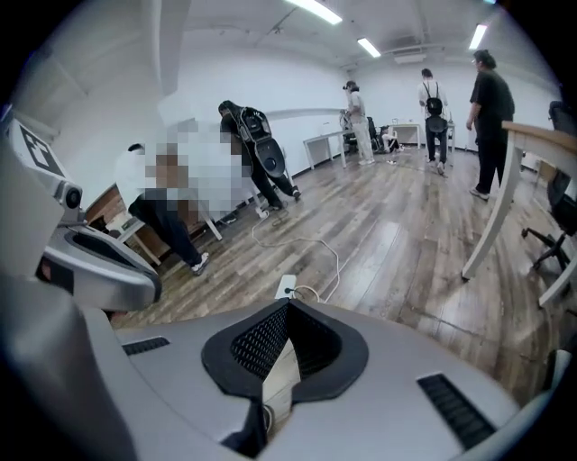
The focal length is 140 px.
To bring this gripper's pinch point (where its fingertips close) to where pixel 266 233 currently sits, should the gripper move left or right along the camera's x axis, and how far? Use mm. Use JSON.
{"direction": "left", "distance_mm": 242}

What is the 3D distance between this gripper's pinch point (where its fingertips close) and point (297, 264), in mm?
859

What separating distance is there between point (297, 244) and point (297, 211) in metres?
0.593

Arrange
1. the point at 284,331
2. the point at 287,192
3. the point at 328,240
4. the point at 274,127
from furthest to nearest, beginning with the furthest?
the point at 274,127, the point at 287,192, the point at 328,240, the point at 284,331

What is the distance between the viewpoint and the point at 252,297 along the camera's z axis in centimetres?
81.1

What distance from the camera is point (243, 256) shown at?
3.899 feet

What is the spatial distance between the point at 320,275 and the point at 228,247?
1.040 metres

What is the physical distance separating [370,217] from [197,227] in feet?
7.558

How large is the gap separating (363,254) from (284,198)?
4.866 ft

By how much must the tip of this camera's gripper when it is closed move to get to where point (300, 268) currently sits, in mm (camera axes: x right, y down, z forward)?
(77, 207, 791)

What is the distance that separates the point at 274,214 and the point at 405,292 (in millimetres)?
1480

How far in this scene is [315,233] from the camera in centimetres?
115.1

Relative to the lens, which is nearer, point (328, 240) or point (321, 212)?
point (328, 240)

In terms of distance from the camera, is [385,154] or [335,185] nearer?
[335,185]

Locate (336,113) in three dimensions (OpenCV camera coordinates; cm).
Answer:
(135.2, -341.8, 310.6)

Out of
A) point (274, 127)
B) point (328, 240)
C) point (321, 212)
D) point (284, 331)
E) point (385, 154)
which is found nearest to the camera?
point (284, 331)

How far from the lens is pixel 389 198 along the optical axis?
1240 mm

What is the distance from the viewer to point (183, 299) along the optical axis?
36.27 inches

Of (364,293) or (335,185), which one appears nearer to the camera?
(364,293)

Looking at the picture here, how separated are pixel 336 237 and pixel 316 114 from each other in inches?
133.69

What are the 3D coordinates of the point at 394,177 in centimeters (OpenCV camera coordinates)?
(152.0, -77.4, 161.7)

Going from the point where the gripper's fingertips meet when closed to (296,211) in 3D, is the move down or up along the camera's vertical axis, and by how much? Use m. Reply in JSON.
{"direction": "up", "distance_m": 0.286}

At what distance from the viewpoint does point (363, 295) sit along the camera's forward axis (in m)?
0.616

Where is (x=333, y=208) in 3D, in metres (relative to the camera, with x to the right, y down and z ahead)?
(0.458, -0.238, 1.403)

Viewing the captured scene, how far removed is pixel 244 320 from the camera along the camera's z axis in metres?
0.072

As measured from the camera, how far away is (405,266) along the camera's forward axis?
2.117 feet

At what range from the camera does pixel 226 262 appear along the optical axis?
46.55 inches
